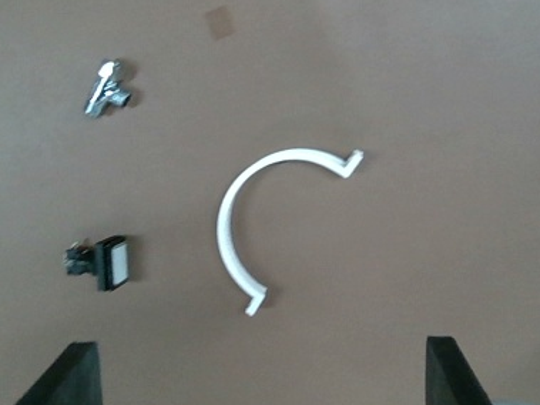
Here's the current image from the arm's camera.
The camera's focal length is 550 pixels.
**Question:** Robot self-check: advance 37 inches in gripper direction; still short of the curved white plastic strip located at x=335, y=164? Write 1 for yes and 0 for no.
**Answer:** 0

**Question:** In which direction and by how much should the end effector translate sideways to align with the curved white plastic strip located at x=335, y=164 (inches)?
**Answer:** right by 1.7

**Question:** Homework: in the wrist camera image, how far above or below the gripper axis is the curved white plastic strip located at x=335, y=164 (inches)?
**Answer:** up by 0.2

